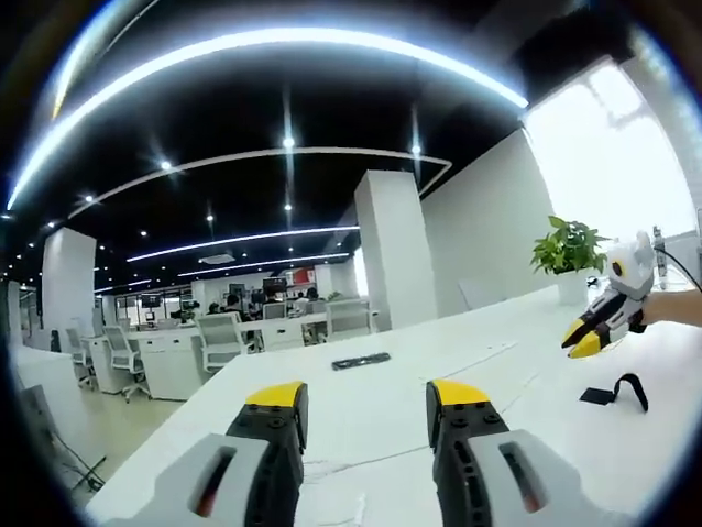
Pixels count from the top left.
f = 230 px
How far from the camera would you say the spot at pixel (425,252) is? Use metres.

Measured from the camera, the spot at pixel (425,252) is 2.876 m away.

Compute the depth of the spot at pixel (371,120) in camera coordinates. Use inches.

From the lens, the spot at pixel (371,120) is about 87.9 in away.

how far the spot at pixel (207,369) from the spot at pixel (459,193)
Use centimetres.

The actual distance between the spot at pixel (207,369) and the spot at pixel (459,193) is close to 383.0 cm.

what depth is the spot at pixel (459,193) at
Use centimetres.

The spot at pixel (459,193) lies at roughly 311.9 cm from the camera.

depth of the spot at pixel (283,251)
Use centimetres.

Relative to the camera, the spot at pixel (283,251) sits at a depth of 521.2 cm.

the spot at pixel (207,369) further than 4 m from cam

No.

